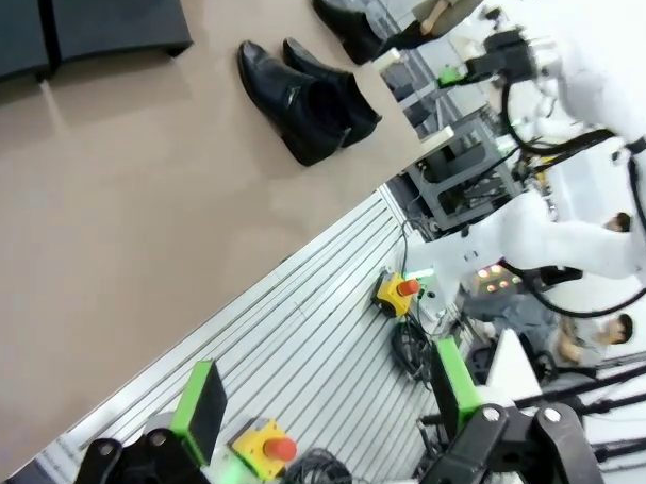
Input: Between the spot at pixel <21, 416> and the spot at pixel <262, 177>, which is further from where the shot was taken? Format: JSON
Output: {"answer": "spot at pixel <262, 177>"}
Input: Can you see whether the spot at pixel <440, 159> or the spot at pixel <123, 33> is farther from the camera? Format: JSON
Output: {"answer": "spot at pixel <440, 159>"}
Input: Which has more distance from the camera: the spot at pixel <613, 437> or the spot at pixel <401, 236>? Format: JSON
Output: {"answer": "spot at pixel <613, 437>"}
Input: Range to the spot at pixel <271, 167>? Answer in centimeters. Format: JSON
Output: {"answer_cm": 62.2}
